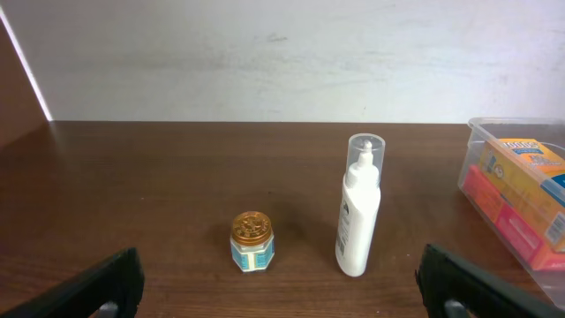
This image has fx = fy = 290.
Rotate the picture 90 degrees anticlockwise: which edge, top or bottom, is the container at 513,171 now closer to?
top

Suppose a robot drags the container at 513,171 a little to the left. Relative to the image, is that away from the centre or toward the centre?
toward the centre

